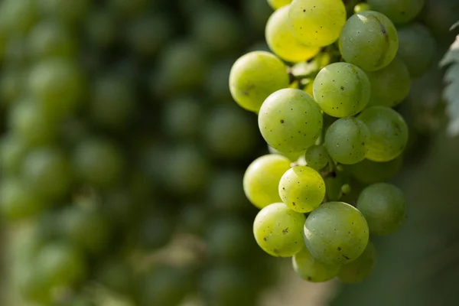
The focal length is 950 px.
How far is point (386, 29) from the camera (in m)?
0.219
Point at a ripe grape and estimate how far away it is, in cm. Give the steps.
Location: (290, 120)
Edge pixels: (272, 93), (308, 147)
Size in pixels = sqrt((308 - 272)^2 + (147 - 93)^2) = 65 px
Actual size ≈ 1.4 cm
Depth = focal length * actual size / size in pixels = 950 * 1.4 / 65 = 20.5 cm
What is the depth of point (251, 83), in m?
0.232
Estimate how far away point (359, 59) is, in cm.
21.9
